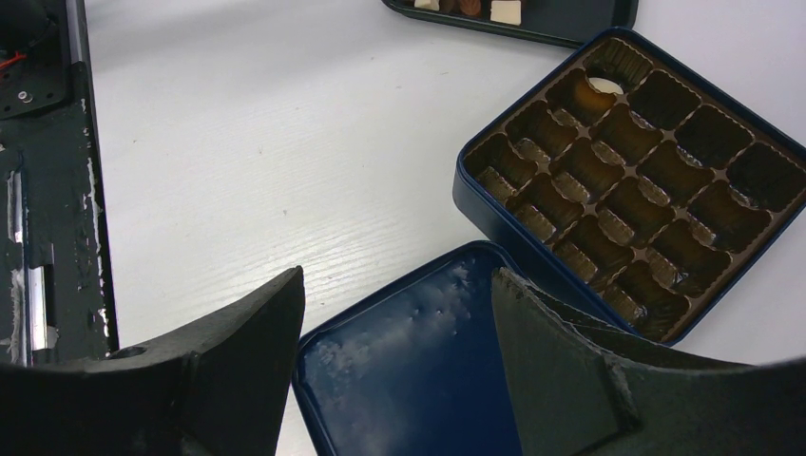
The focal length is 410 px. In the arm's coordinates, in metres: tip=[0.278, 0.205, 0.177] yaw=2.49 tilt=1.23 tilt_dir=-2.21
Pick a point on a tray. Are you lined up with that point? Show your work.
Tray: pixel (633, 187)
Where the gripper would land if it went straight down: (407, 327)
Gap right in the image ≈ 0.161 m
Gap up in the image ≈ 0.090 m
Image right, in the arm's axes = (cos(yaw), sin(yaw)) = (cos(2.49), sin(2.49)) = (-0.795, 0.606)
Image up, in the arm's axes = (-sin(yaw), cos(yaw)) = (-0.606, -0.795)
Move = gap right × image right + gap up × image up = 0.161 × (-0.795, 0.606) + 0.090 × (-0.606, -0.795) = (-0.183, 0.026) m
Goal = tip + move = (0.278, 0.205) + (-0.183, 0.026) = (0.095, 0.231) m
Distance to move = √((-0.183)² + 0.026²) = 0.185 m
Lined up (within 0.02 m)? 0.185 ≥ 0.02, so no
